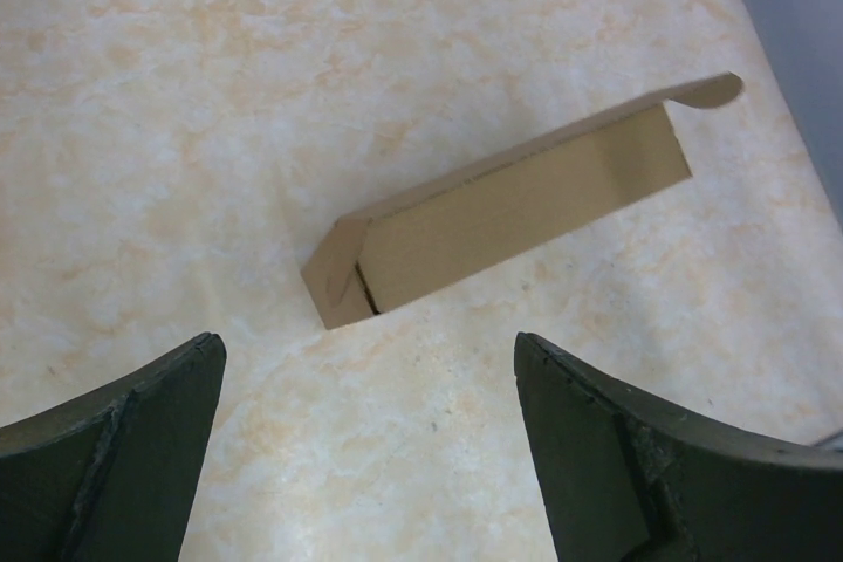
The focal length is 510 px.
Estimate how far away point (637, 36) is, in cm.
61.5
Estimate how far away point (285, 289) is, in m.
0.467
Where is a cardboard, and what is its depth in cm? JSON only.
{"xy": [460, 223], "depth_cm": 31.2}
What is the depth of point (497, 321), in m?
0.507
